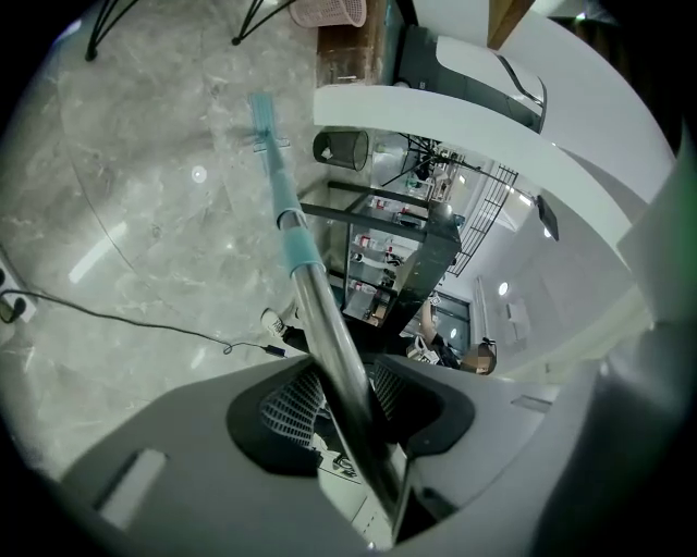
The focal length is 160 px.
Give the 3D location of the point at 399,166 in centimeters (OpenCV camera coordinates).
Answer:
(43.4, -93.2, 120.4)

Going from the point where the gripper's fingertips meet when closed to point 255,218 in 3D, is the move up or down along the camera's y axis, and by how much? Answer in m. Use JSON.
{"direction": "up", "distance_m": 0.314}

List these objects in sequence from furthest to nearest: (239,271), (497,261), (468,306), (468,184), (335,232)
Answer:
(468,306)
(497,261)
(468,184)
(335,232)
(239,271)

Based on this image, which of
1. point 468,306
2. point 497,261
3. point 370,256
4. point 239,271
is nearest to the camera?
point 239,271

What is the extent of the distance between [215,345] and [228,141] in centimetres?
85.2

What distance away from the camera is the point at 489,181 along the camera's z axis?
4130 mm

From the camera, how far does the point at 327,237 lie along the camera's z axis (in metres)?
1.41

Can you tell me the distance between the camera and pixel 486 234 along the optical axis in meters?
5.20

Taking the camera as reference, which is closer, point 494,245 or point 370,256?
point 370,256

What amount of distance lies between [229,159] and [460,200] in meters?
6.80

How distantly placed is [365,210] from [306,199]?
14.37 inches

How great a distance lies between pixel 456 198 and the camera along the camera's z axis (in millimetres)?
4980

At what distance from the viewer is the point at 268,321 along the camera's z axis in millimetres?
952

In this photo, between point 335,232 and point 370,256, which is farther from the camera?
point 335,232

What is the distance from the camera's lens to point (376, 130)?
0.78 meters

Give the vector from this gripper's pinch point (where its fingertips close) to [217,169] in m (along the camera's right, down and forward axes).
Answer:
(-0.440, -0.412, 0.291)

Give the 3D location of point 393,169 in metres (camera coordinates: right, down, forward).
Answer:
(0.372, -0.875, 1.165)

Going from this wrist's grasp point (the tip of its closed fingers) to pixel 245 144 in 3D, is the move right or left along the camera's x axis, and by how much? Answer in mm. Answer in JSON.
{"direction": "left", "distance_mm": 382}

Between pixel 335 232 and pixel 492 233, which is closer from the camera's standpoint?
pixel 335 232

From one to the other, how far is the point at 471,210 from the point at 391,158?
5.96 metres

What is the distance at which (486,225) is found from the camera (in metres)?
5.09

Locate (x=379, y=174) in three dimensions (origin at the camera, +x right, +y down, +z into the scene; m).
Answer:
(0.227, -0.734, 1.053)

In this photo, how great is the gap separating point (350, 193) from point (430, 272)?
781 millimetres

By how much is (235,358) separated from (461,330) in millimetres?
7627

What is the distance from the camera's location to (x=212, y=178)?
404 mm

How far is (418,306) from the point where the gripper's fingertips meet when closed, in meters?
0.89

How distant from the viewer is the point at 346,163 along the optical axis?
82.0 centimetres
